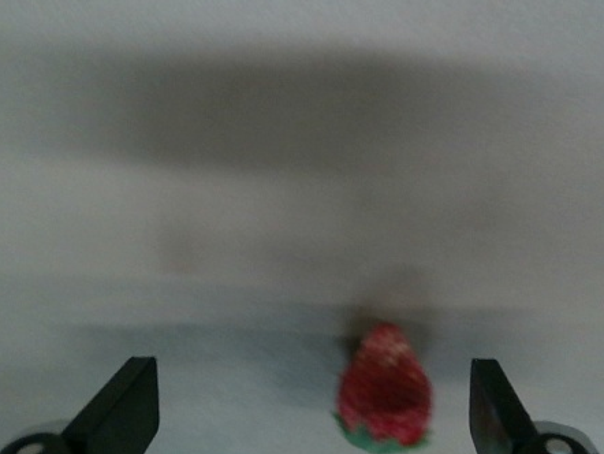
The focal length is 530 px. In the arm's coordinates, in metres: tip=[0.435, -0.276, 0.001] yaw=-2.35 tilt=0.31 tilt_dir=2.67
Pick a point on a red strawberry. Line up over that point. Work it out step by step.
Red strawberry: pixel (386, 390)
Spot straight below the gripper: (314, 356)
Offset right in the image ≈ 0.021 m
Offset up in the image ≈ 0.002 m
Image right, in the arm's axes = (cos(yaw), sin(yaw)) = (cos(-2.35), sin(-2.35)) = (-0.703, -0.711)
Image up, in the arm's axes = (-sin(yaw), cos(yaw)) = (0.711, -0.703)
Move = offset right · image right + offset up · image up = 0.021 · (-0.703, -0.711) + 0.002 · (0.711, -0.703) = (-0.013, -0.016) m
New position = tip + move = (0.435, -0.276) + (-0.013, -0.016) = (0.422, -0.292) m
Length of the move = √((-0.013)² + (-0.016)²) = 0.021 m
Lined up to begin with (within 0.02 m)? 0.021 ≥ 0.02, so no
